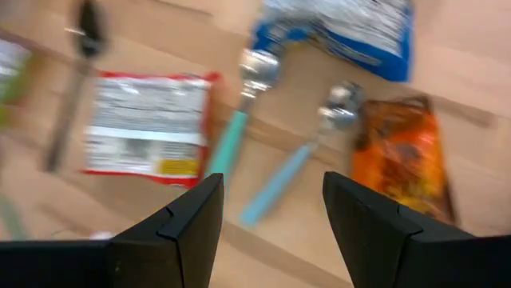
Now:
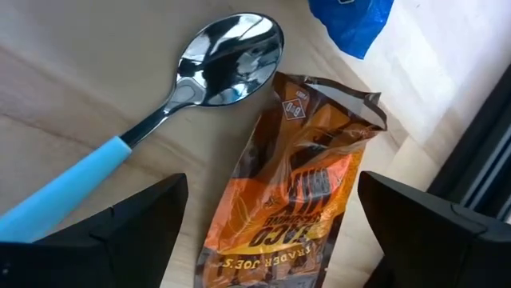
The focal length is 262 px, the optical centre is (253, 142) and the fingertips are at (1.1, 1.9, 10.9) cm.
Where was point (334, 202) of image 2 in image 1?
[430, 156]
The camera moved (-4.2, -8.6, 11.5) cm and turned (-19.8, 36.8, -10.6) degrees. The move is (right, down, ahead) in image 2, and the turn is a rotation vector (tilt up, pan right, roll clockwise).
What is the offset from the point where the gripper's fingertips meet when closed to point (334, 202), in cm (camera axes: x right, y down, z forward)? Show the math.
Same point in image 1: (430, 156)
Lens distortion: small
With the camera's turn undone = (430, 156) rotated by (19.8, -36.8, 10.6) degrees = (245, 80)
Shift in y = 80 - 202 = -122 px
Pixels from centre = 80 - 142 = -62 px
Depth = (focal length * move down - pixels from centre * move ahead) / shift = (262 * (-8.6) - (-62) * 11.5) / (-122) = (-2253.2 - (-713)) / (-122) = -1540.2 / (-122) = 12.6 cm
Right of the camera = (x - centre x) * depth / focal length = (334 - 253) * 12.6 / 262 = 3.9 cm
Down from the camera = (y - centre y) * depth / focal length = (202 - 142) * 12.6 / 262 = 2.9 cm
Offset = (right, down, depth) - fingertips = (3.9, 2.9, 12.6) - (1.1, 1.9, 10.9) = (2.8, 1.0, 1.7) cm
Between the fingers? maybe
